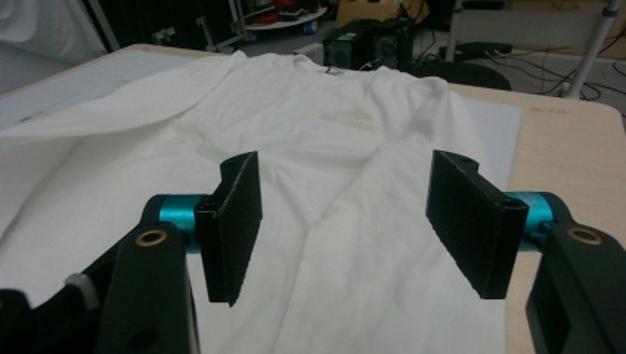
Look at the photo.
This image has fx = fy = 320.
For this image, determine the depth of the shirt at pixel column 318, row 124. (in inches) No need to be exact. 15 inches
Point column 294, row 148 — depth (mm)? 352 millimetres
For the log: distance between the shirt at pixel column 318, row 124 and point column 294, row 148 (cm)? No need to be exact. 6 centimetres
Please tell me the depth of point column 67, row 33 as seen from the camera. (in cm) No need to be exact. 160 centimetres
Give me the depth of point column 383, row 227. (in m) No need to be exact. 0.25 metres
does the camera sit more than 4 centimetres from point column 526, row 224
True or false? True
